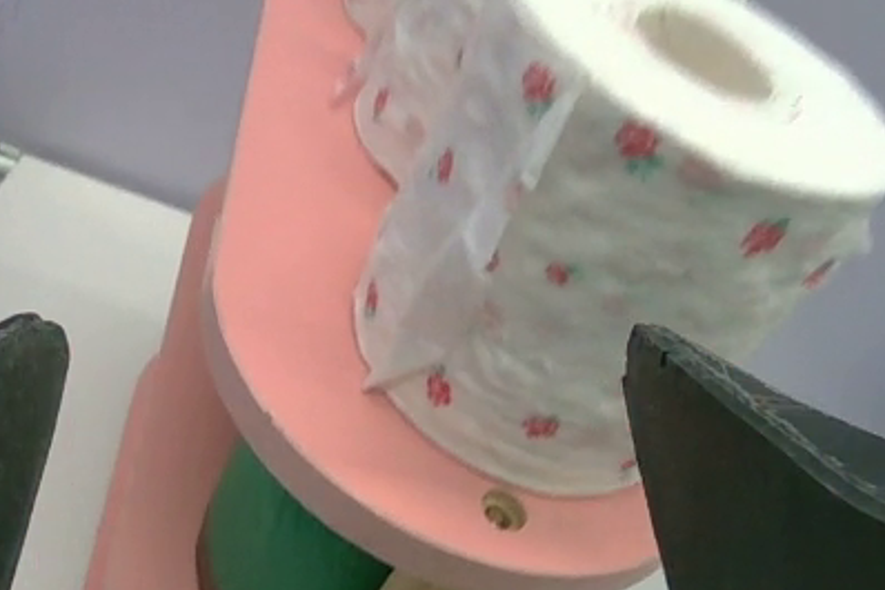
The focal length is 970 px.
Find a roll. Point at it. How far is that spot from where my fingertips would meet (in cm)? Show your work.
Where the fingertips would meet: at (339, 340), depth ~ 14.9 cm
Roll: at (657, 172), depth ~ 20.0 cm
Ahead = object depth - fingertip depth = 20.0 - 14.9 = 5.1 cm
Right of the fingertips ~ 6.4 cm
Down from the fingertips ~ -2.9 cm
Straight-line distance = sqrt(ahead**2 + right**2 + down**2) = sqrt(5.1**2 + 6.4**2 + (-2.9)**2) = 8.7 cm
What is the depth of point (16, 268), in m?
0.75
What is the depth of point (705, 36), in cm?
25.6
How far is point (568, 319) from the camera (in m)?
0.22
